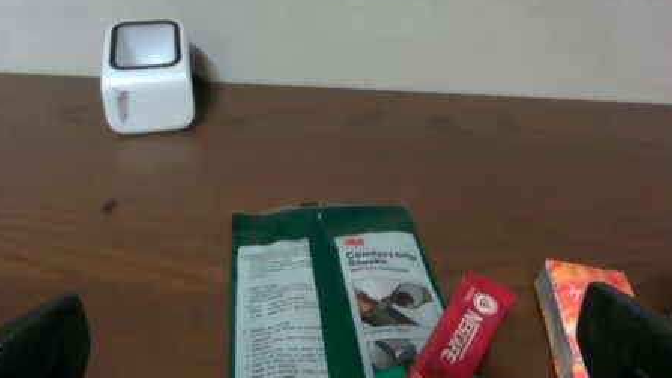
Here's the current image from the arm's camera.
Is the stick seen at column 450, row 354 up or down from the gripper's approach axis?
Down

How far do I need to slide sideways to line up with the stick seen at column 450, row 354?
Right 6.8 centimeters

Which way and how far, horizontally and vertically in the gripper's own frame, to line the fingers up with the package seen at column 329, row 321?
Right 0.2 centimeters and down 13.8 centimeters

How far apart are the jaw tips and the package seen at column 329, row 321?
20.2 centimeters

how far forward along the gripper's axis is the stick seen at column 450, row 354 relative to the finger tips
12.3 centimeters

